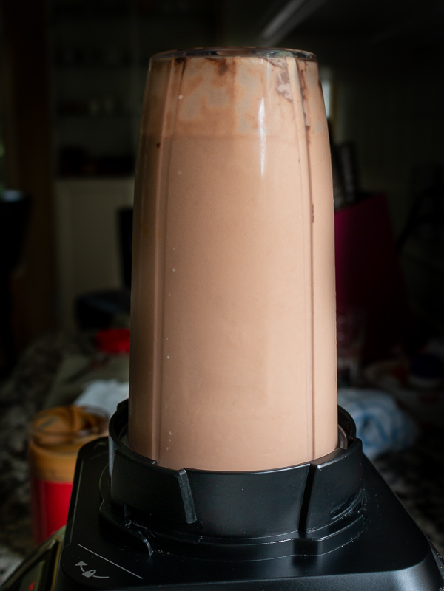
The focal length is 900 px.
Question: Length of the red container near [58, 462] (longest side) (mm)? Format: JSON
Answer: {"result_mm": 122}

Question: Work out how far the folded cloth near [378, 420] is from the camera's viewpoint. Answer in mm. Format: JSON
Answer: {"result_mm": 980}

